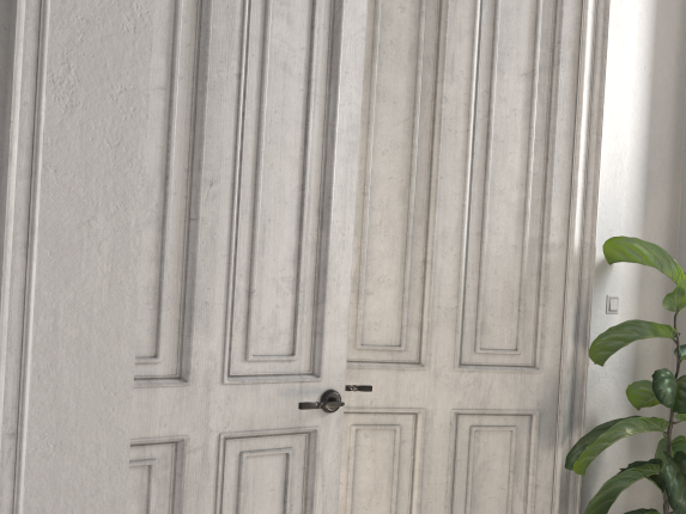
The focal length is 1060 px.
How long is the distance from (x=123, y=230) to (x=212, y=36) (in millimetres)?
667

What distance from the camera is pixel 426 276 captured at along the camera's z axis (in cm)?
417

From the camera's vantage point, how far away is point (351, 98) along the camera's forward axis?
3.65m

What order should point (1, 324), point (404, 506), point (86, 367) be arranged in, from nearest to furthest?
point (1, 324) < point (86, 367) < point (404, 506)

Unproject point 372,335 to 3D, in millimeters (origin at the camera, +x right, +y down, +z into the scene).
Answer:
(118, 306, 4139)

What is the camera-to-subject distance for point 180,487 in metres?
3.32

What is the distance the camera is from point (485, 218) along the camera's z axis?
13.8 feet

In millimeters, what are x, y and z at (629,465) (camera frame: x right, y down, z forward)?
(1186, 868, 4307)

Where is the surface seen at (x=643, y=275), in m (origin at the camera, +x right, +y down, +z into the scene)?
(1.32, 0.08, 4.57)

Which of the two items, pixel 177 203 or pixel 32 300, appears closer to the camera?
pixel 32 300

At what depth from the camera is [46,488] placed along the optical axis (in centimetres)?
305

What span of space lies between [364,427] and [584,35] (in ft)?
5.96

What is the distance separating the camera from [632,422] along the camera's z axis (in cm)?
408

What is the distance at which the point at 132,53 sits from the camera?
10.4ft

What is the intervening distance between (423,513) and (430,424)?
0.35m

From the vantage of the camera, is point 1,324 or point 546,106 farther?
point 546,106

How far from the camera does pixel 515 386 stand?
4247mm

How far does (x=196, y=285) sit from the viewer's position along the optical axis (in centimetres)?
332

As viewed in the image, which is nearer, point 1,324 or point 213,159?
point 1,324

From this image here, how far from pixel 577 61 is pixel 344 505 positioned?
201 cm

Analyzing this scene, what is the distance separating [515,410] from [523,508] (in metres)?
0.41

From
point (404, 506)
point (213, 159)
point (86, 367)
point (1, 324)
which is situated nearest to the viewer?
point (1, 324)

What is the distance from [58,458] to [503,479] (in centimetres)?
191
